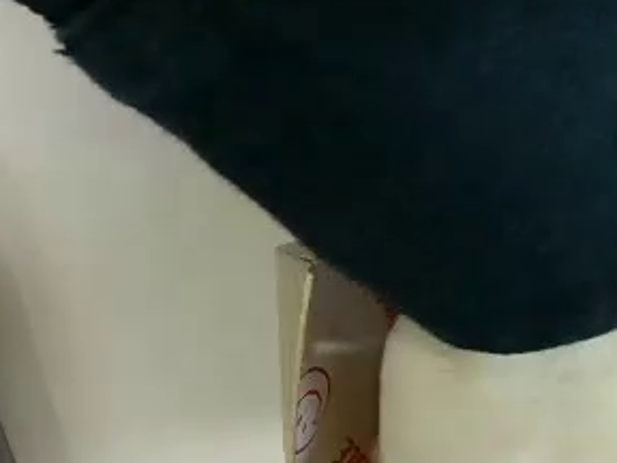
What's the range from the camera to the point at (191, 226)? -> Around 0.333 m.
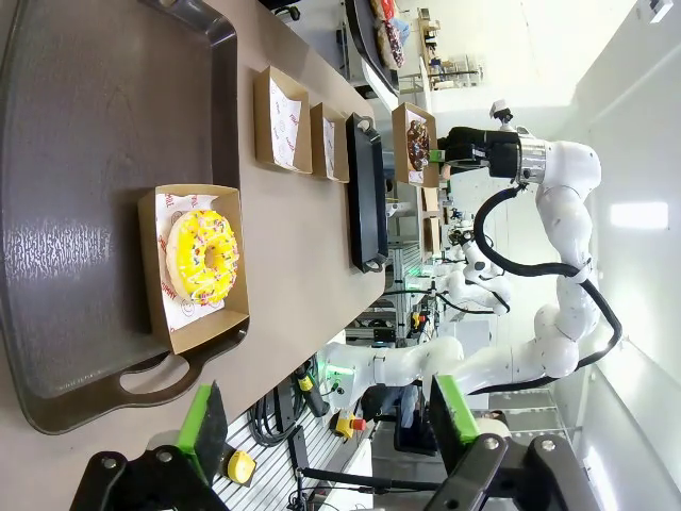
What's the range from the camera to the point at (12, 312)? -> Around 0.190 m.
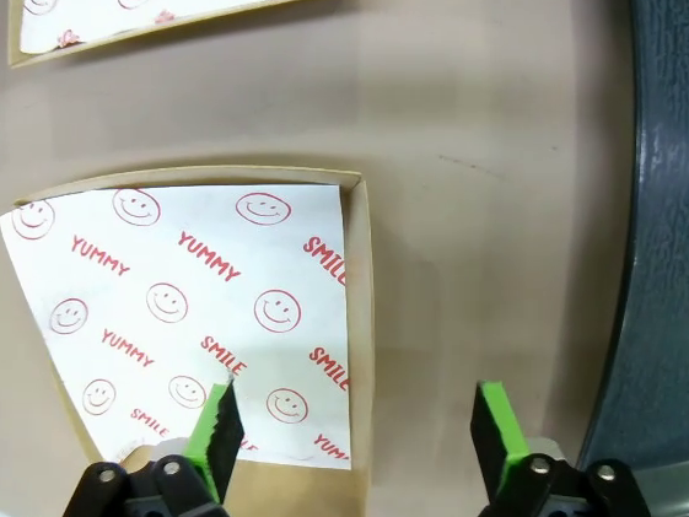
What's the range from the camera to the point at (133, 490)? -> Around 0.086 m.
